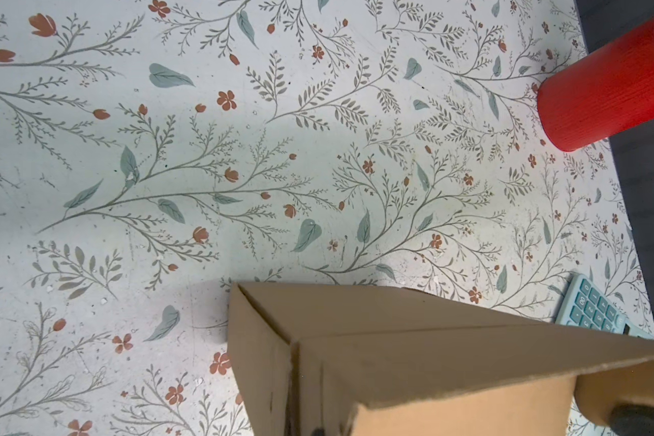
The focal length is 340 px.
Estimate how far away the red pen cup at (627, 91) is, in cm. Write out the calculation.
Physical size ≈ 9.8 cm
Opposite edges: (604, 46), (643, 122)
Size in the image = sqrt((643 - 604)^2 + (122 - 46)^2) = 85 px
Distance = focal length * physical size / size in the image = 340 * 9.8 / 85 = 39.2 cm
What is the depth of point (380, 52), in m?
0.369
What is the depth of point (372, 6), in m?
0.371
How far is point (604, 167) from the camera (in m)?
0.537
